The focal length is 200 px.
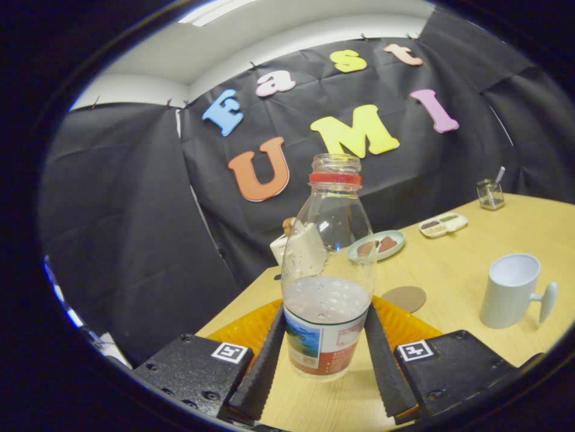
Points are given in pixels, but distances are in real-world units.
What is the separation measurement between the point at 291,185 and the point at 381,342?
861 millimetres

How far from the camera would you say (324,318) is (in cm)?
9.4

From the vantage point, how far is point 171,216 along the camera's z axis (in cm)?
90.4

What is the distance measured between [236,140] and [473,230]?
1.167 m

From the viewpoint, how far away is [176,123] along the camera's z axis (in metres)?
1.074

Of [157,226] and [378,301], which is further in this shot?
[157,226]

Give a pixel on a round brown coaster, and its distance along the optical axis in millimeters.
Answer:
(403, 298), 289 millimeters

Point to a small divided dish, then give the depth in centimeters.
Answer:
(443,224), 48.8 centimeters

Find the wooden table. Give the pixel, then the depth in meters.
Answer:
[473,264], 0.256 meters

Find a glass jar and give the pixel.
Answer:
(492, 194)

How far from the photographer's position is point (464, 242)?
13.63 inches

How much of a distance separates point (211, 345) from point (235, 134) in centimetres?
115.2

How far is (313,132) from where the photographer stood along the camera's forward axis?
0.859 metres

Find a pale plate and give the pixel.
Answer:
(377, 245)

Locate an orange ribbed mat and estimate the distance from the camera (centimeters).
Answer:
(239,333), 9.1 centimeters

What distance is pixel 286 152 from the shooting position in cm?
90.5

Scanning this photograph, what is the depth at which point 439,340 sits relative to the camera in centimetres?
5.0

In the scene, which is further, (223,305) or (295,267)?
(223,305)

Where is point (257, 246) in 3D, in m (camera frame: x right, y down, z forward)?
(-0.155, 0.174, 0.987)

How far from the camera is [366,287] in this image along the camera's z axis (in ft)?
0.324

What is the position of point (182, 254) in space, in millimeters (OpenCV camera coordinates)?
(-540, 211, 874)

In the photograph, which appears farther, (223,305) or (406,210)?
(223,305)

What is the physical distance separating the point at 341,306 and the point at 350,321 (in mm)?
15
